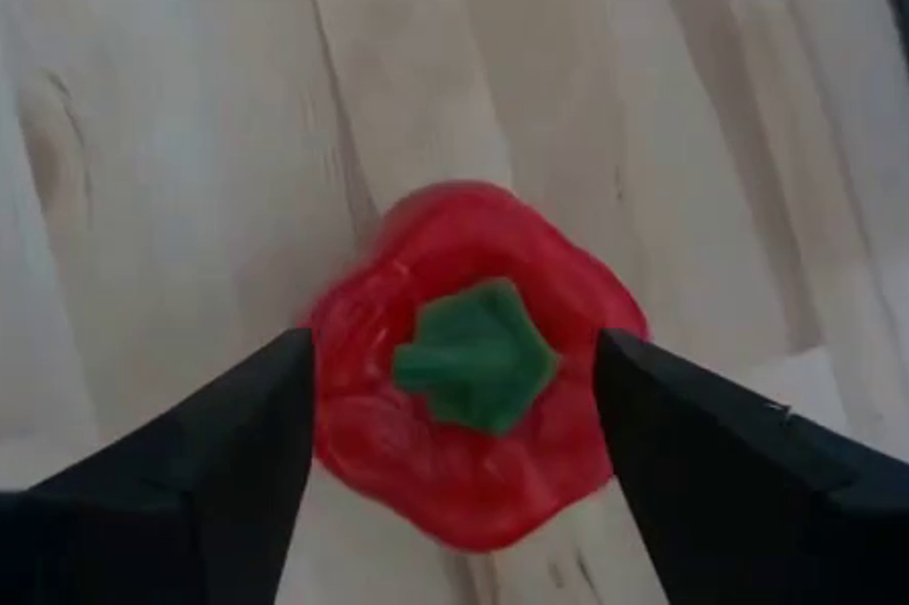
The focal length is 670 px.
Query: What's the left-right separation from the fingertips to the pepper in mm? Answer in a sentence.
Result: The lateral shift required before the jaws line up with the pepper is 2 millimeters right.
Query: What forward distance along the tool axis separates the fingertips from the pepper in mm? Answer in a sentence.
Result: The gripper's remaining advance to be level with the pepper is 19 millimeters.
